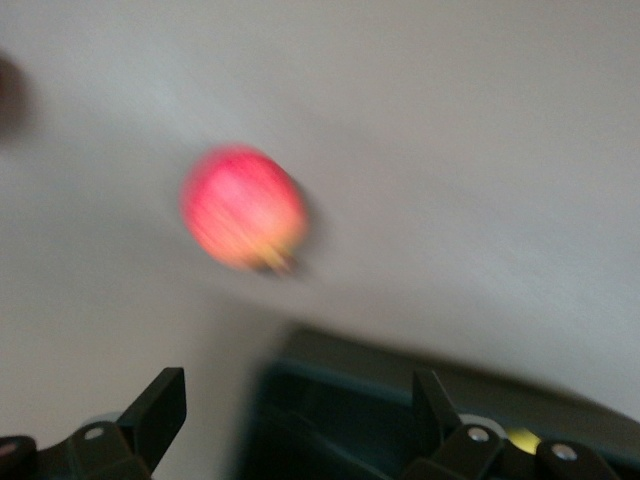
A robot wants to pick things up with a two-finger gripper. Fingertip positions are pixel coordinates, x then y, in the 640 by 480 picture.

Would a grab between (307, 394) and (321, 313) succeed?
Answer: Yes

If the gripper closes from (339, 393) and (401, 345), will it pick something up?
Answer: Yes

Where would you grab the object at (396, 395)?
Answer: [[341, 394], [394, 341]]

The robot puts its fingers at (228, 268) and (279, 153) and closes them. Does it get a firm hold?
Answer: Yes

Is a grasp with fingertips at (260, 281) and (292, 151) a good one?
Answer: Yes

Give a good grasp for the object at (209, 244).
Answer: [[250, 276], [253, 141]]

